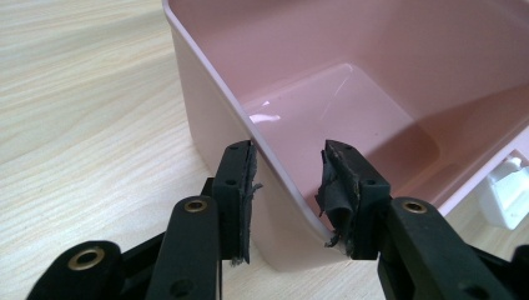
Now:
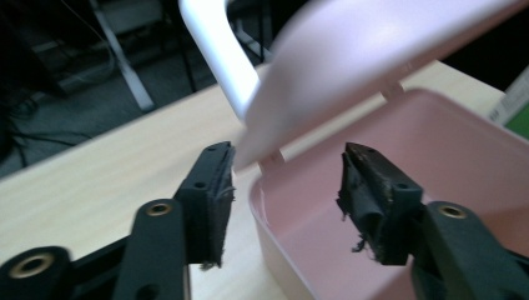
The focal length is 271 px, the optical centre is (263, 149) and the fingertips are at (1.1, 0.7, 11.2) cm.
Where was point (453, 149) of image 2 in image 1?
[433, 30]
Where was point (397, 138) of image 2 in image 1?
[370, 20]
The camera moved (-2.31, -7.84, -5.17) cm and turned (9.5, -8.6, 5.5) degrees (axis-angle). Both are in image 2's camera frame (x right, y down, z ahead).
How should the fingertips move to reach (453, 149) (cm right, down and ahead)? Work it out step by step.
In image 1: (433, 30)
Lens distortion: small
Without the rotation = (433, 30) rotated by (-9.5, 8.6, -5.5) degrees = (471, 53)
Parallax in y = 53 − 149 = -96 px
Pixels from centre = 53 − 149 = -96 px
Depth = (focal length × move down − pixels from centre × move ahead) / parallax = (271 × (-7.84) − (-96) × (-5.17)) / (-96) = (-2124.64 − 496.32) / (-96) = -2620.96 / (-96) = 27.3 cm
Right of the camera ≈ 19.4 cm
Down from the camera ≈ 0.0 cm
From the fingertips = (right, down, depth) − fingertips = (19.4, 0.0, 27.3) − (1.1, 0.7, 11.2) = (18.3, -0.7, 16.1) cm
Between the fingers? no
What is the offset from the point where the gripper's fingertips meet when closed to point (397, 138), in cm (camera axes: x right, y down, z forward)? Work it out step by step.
In image 1: (370, 20)
Lens distortion: small
Without the rotation = (370, 20) rotated by (-9.5, 8.6, -5.5) degrees = (400, 54)
Parallax in y = 54 − 138 = -84 px
Pixels from centre = 54 − 149 = -95 px
Depth = (focal length × move down − pixels from centre × move ahead) / parallax = (271 × (-7.84) − (-95) × (-5.17)) / (-84) = (-2124.64 − 491.15) / (-84) = -2615.79 / (-84) = 31.1 cm
Right of the camera = (x − centre x) × depth / focal length = (397 − 263) × 31.1 / 271 = 15.4 cm
Down from the camera = (y − centre y) × depth / focal length = (138 − 149) × 31.1 / 271 = -1.3 cm
From the fingertips = (right, down, depth) − fingertips = (15.4, -1.3, 31.1) − (1.1, 0.7, 11.2) = (14.3, -2.0, 19.9) cm
Between the fingers? no
